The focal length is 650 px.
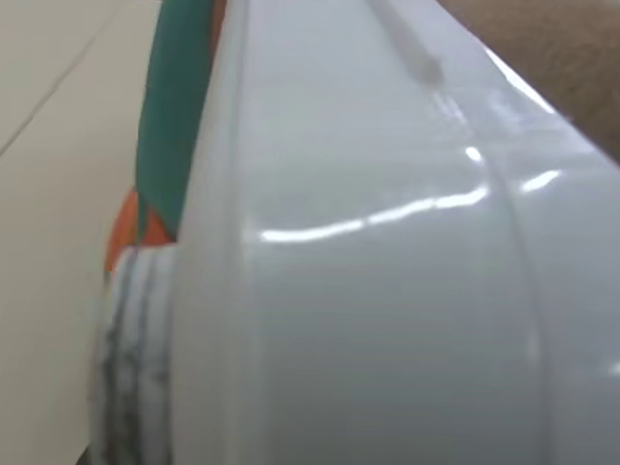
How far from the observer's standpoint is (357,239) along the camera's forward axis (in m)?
0.054

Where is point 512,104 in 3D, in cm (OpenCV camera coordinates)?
(2.3, -1.5, 7.9)

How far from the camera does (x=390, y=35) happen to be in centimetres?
9.8

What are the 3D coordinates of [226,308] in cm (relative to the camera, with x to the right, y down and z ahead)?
(-0.7, 0.6, 5.1)

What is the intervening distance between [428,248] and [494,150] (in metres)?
0.018

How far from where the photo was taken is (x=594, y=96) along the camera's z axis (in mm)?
152

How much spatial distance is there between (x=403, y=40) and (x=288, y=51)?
1.8cm

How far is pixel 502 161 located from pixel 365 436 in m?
0.032

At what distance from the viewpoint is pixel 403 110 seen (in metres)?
0.075

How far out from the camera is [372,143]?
6.7cm

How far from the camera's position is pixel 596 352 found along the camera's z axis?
0.053m

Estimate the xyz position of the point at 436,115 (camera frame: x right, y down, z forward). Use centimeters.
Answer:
(1.4, -1.3, 7.5)

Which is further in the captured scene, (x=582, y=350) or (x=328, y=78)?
(x=328, y=78)

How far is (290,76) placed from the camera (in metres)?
0.080

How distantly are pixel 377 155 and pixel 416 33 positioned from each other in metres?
0.041

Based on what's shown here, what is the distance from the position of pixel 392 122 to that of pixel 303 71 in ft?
0.054

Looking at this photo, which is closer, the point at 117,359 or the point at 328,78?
the point at 117,359

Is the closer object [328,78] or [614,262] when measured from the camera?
[614,262]

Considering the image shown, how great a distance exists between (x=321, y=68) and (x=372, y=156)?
0.024 m

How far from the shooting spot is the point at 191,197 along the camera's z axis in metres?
0.064

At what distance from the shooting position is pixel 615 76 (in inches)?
5.97
